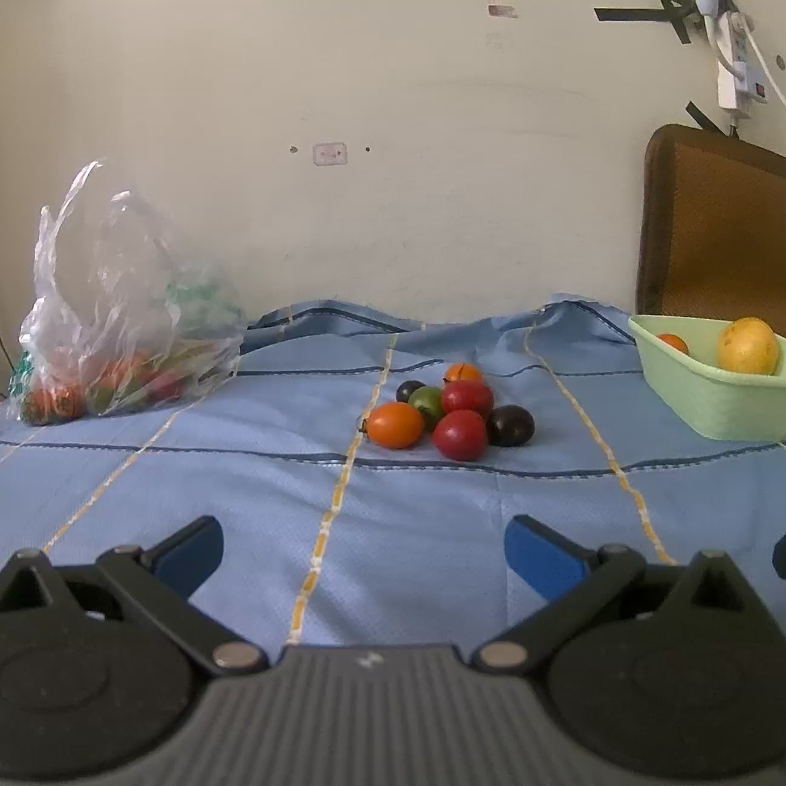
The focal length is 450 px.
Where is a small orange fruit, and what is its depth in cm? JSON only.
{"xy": [393, 424], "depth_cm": 26.1}
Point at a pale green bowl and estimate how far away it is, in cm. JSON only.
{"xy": [722, 405], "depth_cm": 22.1}
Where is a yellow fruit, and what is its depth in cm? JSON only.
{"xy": [746, 345], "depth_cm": 28.0}
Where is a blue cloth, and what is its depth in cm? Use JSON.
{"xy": [413, 563], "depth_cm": 18.2}
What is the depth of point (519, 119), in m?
0.374
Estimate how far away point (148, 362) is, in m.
0.359
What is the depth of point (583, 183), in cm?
39.9
